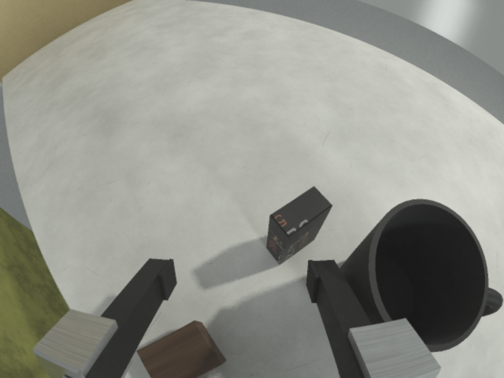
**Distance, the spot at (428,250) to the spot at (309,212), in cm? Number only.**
8.9

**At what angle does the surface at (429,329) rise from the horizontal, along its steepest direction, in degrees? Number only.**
88

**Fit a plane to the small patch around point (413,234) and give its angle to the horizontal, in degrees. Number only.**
88

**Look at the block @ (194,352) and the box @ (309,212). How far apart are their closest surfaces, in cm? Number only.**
6.7

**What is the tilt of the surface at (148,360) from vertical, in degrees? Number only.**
90

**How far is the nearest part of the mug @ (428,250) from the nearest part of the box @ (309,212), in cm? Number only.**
2.6

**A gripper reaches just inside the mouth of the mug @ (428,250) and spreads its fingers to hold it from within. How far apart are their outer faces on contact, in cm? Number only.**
7.1

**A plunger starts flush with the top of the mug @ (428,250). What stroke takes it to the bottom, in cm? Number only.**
7.3

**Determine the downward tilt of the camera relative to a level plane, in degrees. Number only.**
57

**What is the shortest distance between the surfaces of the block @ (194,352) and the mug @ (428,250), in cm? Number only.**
7.4

